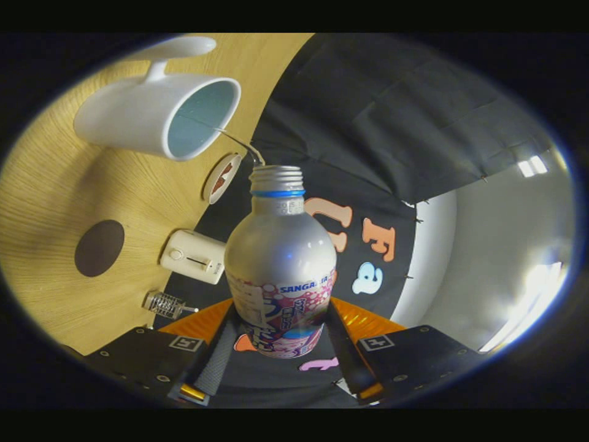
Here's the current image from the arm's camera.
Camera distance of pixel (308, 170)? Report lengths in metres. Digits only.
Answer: 0.945
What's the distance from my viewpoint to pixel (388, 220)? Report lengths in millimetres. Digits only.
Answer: 1071
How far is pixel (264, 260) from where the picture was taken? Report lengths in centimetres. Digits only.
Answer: 9.2
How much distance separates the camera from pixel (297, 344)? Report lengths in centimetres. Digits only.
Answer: 11.4
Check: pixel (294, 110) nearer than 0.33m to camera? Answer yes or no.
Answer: no
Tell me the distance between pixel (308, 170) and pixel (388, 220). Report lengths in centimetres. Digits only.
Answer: 56.1
